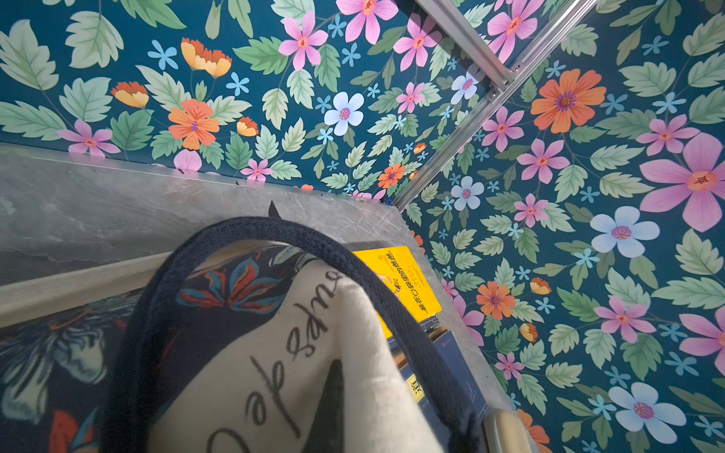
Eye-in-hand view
1. Can you tell how far the spot at (515, 53) is from the camera? Tell me briefly.
Roughly 21.3 inches from the viewpoint.
2. For this photo, is the spot at (448, 40) or the spot at (526, 227) closer to the camera? Answer in a sentence.
The spot at (448, 40) is nearer.
3. How long would a straight line from the spot at (576, 329) to the spot at (515, 53) be? Tell me briefly.
roughly 21.7 inches
4. does the camera sit more than 10 inches from the spot at (576, 329)
yes
5. Which is nearer to us in this shot, the spot at (531, 376) or the spot at (644, 27)? Answer in a sentence.
The spot at (644, 27) is in front.
6. Estimate the distance between the camera and the spot at (184, 118). Tell me briefly.
15.4 inches from the camera.
7. Quick check: how far is the spot at (644, 27) from the spot at (448, 40)? Tell me briefly.
About 12.9 inches.
